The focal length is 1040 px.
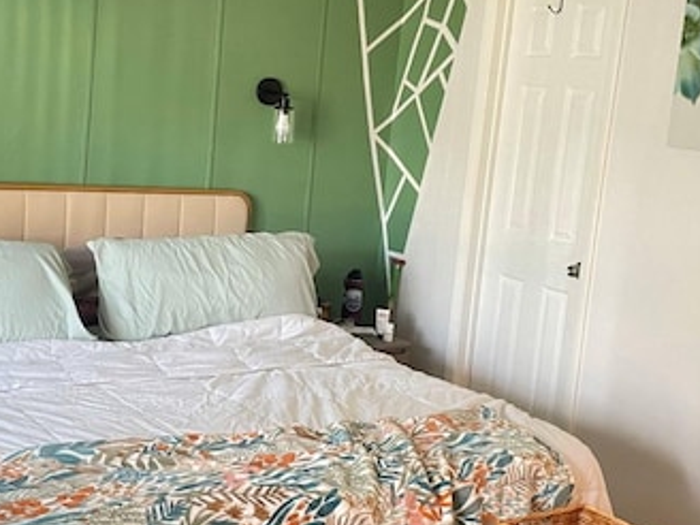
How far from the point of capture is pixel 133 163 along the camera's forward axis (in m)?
3.97

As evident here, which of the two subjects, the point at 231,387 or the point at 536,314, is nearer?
the point at 231,387

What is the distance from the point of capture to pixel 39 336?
10.7ft

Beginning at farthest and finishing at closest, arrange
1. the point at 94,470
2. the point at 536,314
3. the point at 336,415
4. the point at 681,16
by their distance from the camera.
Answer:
the point at 536,314
the point at 681,16
the point at 336,415
the point at 94,470

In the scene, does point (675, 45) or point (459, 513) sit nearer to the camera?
point (459, 513)

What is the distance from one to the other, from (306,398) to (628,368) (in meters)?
1.28

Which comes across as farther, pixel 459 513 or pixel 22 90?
pixel 22 90

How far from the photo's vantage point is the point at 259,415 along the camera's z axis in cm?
285

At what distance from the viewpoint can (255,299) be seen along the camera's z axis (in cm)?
373

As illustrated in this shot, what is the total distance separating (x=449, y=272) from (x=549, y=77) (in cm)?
93

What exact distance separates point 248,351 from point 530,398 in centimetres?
125

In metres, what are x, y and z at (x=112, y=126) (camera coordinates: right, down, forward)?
(-0.91, -0.52, 3.90)

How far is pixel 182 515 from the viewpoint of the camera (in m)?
2.11

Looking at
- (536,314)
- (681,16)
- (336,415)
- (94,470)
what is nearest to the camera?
(94,470)

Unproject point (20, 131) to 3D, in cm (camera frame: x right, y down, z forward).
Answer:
(-120, -48, 369)

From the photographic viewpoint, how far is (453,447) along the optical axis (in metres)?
2.64

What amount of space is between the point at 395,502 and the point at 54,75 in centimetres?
219

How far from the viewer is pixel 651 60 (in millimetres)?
3571

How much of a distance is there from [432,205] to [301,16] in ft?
3.22

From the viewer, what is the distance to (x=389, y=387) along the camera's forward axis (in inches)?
128

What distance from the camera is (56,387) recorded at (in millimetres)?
2893

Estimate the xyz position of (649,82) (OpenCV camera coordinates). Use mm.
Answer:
(1019, -615, 3580)

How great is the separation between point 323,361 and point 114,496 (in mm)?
1385
